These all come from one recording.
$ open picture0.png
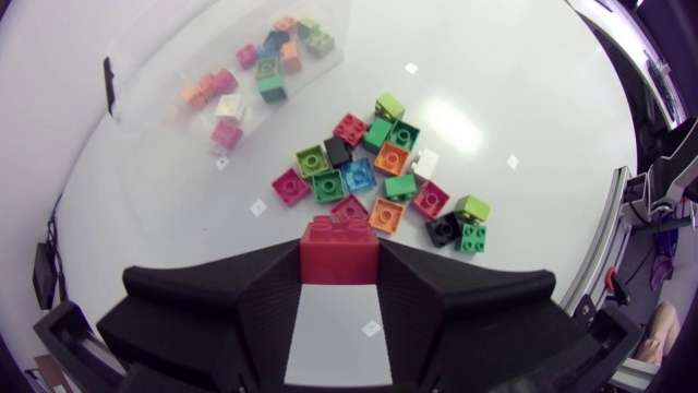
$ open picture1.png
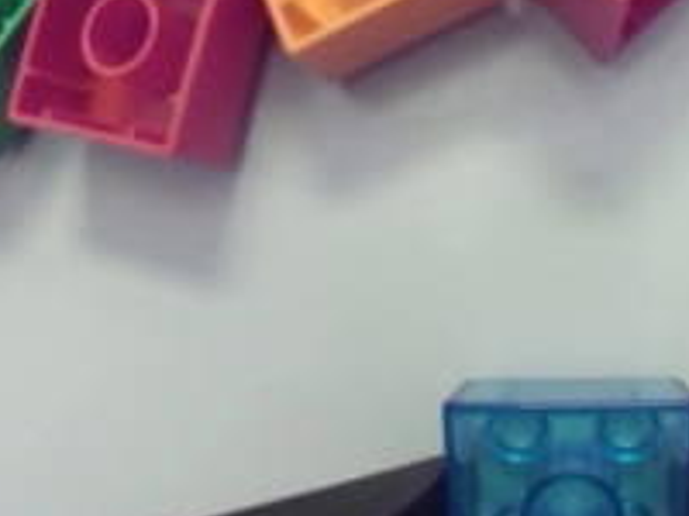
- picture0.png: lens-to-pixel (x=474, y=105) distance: 11.8 in
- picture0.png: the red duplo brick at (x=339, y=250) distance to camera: 3.9 in
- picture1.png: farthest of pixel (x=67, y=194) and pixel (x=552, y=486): pixel (x=67, y=194)
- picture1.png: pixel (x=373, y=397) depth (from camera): 4.7 in
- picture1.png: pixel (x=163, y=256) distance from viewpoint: 5.1 in
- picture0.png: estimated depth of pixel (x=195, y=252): 11.1 in
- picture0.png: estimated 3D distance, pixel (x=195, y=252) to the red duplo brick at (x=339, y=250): 10.8 in
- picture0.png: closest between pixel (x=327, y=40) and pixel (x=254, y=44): pixel (x=254, y=44)
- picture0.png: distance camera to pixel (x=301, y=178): 10.6 in
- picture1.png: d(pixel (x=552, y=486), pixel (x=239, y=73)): 2.9 in
